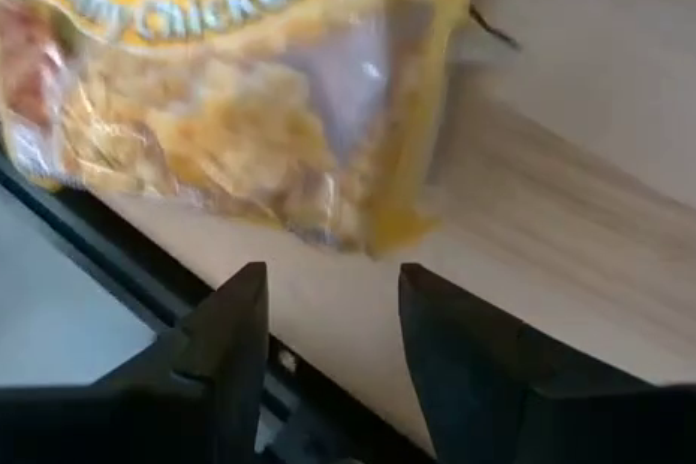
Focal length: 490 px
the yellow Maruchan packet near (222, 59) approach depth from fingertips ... 14 millimetres
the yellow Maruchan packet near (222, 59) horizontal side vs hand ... left
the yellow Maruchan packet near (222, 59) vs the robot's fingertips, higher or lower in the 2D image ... higher
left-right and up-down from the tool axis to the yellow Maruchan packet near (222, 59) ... left: 27 millimetres; up: 48 millimetres
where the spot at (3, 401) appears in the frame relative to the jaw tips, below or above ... below
